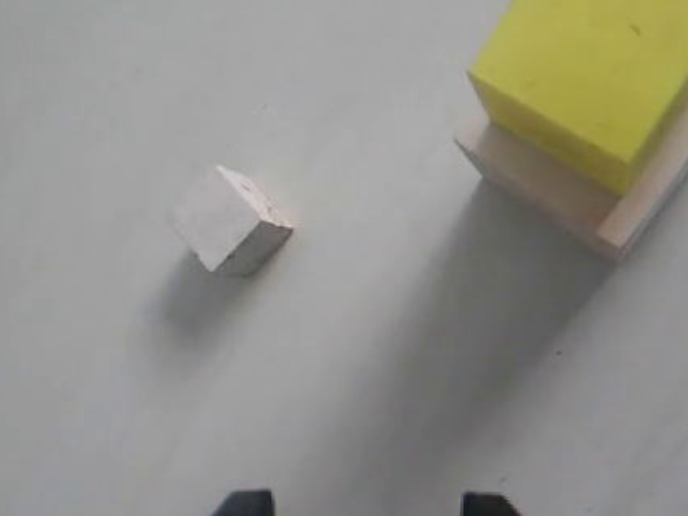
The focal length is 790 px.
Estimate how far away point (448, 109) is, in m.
0.400
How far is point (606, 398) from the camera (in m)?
0.378
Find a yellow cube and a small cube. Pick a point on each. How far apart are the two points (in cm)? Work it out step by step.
Yellow cube: at (585, 71), depth ≈ 24.6 cm
Small cube: at (226, 220), depth ≈ 39.4 cm
Difference in the image plane ≈ 13.8 cm
Depth difference = 39.4 - 24.6 = 14.8 cm
Total distance = √(difference in the image plane² + depth difference²) = √(13.8² + 14.8²) = 20.2 cm
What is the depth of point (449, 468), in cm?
40.2
